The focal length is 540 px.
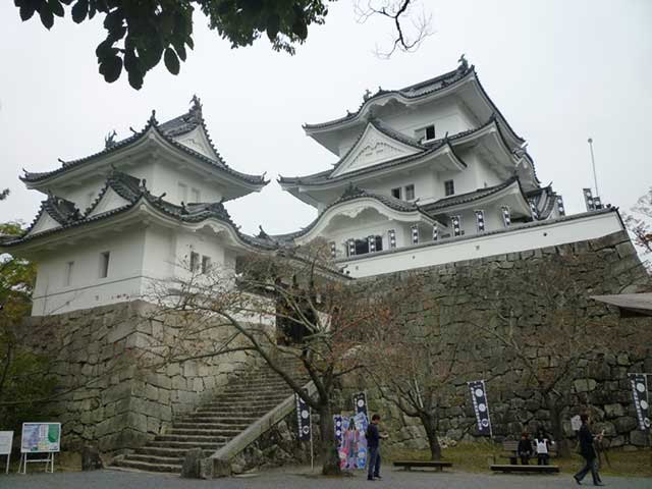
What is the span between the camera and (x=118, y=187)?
1404cm

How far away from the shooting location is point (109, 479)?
8.91 metres

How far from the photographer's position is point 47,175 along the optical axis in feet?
54.2

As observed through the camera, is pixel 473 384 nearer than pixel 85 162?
Yes

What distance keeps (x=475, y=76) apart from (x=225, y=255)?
12913 millimetres

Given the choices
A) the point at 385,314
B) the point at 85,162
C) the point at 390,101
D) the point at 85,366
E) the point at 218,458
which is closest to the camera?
the point at 218,458

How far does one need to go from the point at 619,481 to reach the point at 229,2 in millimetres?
9292

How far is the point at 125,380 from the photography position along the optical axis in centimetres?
1190

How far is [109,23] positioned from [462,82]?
20307mm

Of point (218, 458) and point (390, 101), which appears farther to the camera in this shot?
point (390, 101)

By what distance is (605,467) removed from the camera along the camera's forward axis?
1055 cm

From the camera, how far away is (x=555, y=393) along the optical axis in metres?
12.3

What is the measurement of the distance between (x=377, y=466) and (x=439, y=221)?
40.4 ft

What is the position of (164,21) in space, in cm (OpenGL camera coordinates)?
(-91, 126, -305)

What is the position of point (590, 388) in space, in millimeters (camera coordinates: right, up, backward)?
(6394, -3487, -13039)

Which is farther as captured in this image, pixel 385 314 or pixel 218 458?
pixel 385 314

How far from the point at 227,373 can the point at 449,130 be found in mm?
13907

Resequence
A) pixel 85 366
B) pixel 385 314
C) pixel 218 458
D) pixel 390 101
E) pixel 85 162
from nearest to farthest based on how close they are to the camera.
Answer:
pixel 218 458
pixel 385 314
pixel 85 366
pixel 85 162
pixel 390 101

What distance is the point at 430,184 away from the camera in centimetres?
2083

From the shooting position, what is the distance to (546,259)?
14.7 metres

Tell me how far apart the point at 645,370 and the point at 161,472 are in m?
11.0

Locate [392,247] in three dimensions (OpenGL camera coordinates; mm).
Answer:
(2211, -84, -17859)

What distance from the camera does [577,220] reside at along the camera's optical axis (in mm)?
14562
